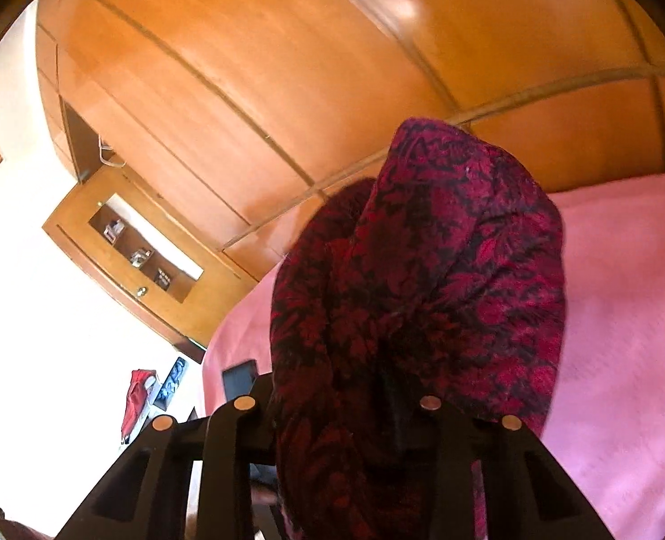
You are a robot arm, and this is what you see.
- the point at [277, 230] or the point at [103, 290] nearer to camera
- The point at [277, 230].
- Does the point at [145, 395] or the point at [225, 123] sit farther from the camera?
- The point at [145, 395].
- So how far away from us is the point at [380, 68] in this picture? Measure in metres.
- 0.366 m.
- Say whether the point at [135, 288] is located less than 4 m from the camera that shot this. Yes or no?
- Yes.
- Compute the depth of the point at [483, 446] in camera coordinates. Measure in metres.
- 0.060 m.
